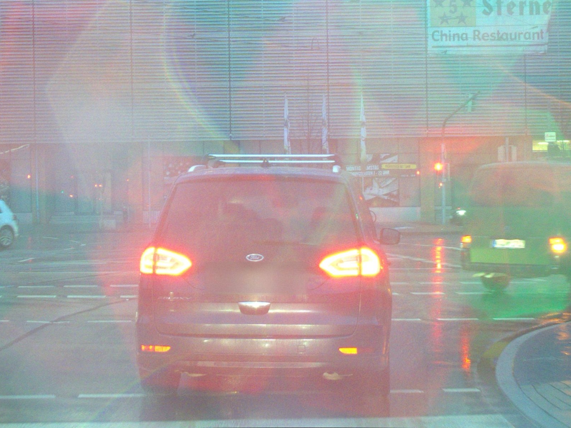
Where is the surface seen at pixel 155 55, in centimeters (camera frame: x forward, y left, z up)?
(6701, 713, 865)

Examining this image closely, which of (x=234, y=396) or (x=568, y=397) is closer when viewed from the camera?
(x=234, y=396)

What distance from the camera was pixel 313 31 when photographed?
6655 cm

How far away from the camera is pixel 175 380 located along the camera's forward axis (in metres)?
8.02

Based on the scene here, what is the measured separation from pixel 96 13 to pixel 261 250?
61005 millimetres

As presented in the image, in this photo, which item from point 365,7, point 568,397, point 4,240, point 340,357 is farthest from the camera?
point 365,7

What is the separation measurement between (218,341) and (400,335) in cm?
119

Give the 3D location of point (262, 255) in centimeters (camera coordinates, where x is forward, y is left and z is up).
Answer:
(799, 15, -27)

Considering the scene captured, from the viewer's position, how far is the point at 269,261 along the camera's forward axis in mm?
7994

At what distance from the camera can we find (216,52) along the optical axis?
66.8m

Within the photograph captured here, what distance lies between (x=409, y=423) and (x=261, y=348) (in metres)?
1.09

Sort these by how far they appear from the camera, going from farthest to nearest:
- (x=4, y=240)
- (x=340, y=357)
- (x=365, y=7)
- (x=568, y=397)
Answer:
(x=365, y=7), (x=4, y=240), (x=568, y=397), (x=340, y=357)

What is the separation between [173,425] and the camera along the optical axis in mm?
7955

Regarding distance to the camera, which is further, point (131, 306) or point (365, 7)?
point (365, 7)

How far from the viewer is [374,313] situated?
796 centimetres

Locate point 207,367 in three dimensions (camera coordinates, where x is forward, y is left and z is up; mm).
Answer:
(8010, 507, -998)

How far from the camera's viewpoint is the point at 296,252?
800cm

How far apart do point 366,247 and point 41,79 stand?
201 feet

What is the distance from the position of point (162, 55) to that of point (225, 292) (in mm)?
60091

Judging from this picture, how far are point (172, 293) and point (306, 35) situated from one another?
2343 inches

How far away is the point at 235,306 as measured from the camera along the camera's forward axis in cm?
798

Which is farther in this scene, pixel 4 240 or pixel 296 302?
pixel 4 240

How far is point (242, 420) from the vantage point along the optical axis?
314 inches
